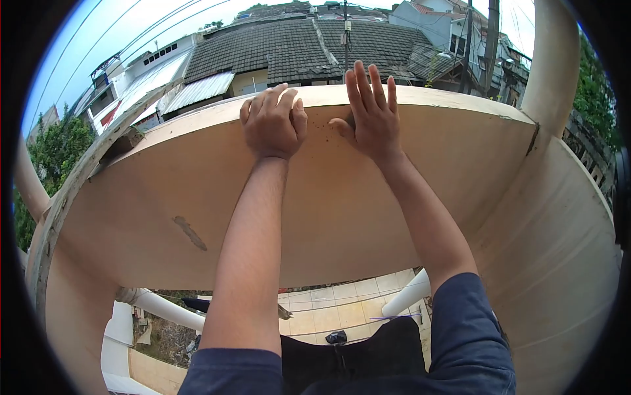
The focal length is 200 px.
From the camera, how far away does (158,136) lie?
12.79 inches

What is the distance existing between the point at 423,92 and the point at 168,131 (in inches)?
23.57

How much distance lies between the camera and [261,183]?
27.5cm

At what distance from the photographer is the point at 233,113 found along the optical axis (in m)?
0.329

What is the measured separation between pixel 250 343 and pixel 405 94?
1.611 ft

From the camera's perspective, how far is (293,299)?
3324 millimetres

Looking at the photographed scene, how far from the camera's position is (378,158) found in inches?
13.64

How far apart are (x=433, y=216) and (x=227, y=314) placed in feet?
1.040

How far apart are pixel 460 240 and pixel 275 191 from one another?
30.4 centimetres

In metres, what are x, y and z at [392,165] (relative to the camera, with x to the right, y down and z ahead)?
(0.123, -0.057, 0.337)

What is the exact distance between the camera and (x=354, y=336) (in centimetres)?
237.3

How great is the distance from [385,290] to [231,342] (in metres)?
3.646

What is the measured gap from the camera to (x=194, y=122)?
1.096 ft

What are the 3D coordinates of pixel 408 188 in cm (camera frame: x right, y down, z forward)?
(14.9, -1.7, 32.4)

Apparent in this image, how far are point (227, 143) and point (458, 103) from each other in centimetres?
52.9

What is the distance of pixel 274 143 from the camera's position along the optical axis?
12.43 inches

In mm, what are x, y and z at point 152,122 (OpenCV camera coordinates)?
(-7298, -3264, 5892)

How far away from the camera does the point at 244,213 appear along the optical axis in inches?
9.44
